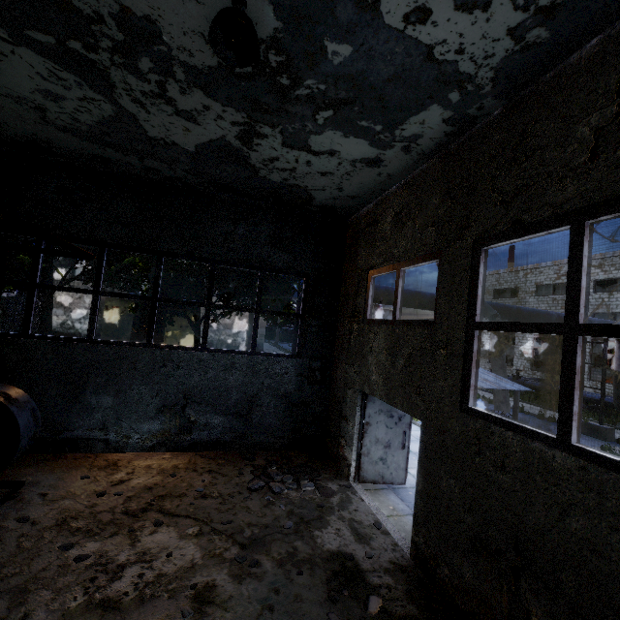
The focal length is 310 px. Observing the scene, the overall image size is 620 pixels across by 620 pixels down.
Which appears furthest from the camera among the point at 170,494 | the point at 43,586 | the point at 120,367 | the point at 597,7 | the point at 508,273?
the point at 508,273

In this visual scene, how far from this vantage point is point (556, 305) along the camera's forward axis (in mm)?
26109

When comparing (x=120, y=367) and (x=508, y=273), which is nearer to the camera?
(x=120, y=367)

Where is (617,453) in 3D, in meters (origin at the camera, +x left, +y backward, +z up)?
(-10.86, -10.95, -5.08)

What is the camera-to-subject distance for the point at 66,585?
3926 mm

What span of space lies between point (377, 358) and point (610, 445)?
13760 mm

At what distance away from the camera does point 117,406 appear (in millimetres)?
7605

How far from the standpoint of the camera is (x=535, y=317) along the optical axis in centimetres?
1266

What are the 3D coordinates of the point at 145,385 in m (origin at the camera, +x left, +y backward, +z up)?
(4.13, -7.79, -1.89)

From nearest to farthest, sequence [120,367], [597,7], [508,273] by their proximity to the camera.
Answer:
[597,7] → [120,367] → [508,273]

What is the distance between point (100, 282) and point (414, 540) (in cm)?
851

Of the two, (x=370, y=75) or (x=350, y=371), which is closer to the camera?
(x=370, y=75)

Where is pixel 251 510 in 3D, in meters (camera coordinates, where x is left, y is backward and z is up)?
(1.11, -5.88, -3.80)

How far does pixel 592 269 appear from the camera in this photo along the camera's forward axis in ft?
78.3

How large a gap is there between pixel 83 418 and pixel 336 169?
323 inches

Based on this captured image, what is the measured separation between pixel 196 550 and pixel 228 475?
7.76 ft

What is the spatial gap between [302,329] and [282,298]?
565 cm

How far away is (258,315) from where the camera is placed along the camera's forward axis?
8.66 meters

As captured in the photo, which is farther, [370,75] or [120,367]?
[120,367]

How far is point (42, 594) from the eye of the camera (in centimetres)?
378

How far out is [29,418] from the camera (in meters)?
5.57

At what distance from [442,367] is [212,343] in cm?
2763

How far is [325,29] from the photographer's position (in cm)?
347
